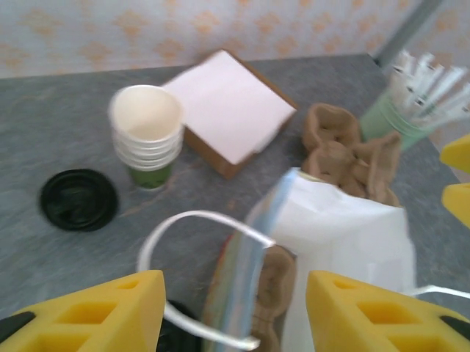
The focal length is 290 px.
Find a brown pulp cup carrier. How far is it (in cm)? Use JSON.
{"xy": [276, 282], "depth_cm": 42.5}
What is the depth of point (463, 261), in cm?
57.2
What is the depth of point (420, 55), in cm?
76.3
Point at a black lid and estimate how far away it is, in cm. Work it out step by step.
Pixel: (78, 198)
Opposite edges: (78, 169), (78, 230)
Apparent size = 230 − 169 = 61 px
Real size ≈ 8.8 cm
Depth = focal length × real size / apparent size = 290 × 8.8 / 61 = 41.8 cm
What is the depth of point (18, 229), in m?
0.42
